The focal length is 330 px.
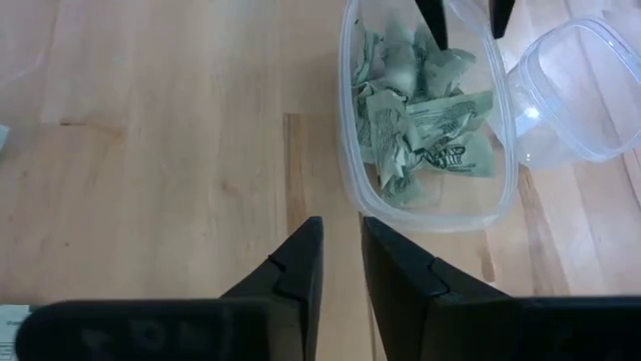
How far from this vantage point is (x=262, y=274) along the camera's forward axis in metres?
0.068

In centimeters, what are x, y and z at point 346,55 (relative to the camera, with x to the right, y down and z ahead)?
(1.5, -6.7, 17.8)

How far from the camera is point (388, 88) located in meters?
0.195

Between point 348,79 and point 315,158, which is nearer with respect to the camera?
point 348,79

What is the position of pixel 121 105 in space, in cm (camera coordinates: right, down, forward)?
(-11.2, -4.1, 18.3)

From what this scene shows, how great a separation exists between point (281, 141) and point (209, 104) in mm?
48

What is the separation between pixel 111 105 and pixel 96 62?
0.029m

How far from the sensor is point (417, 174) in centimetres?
19.6

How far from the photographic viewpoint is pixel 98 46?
0.190 meters

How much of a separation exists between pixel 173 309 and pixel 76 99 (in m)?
0.195

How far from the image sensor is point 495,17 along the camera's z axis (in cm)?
14.6

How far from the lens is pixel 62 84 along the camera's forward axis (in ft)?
0.588

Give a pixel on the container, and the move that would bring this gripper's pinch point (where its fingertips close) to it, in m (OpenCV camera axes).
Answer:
(353, 150), offset (0.007, -0.032, 0.058)

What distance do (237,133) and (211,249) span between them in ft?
0.222

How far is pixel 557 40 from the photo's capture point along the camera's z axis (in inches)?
8.18

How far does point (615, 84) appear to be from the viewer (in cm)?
28.3

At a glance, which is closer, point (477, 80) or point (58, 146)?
point (58, 146)
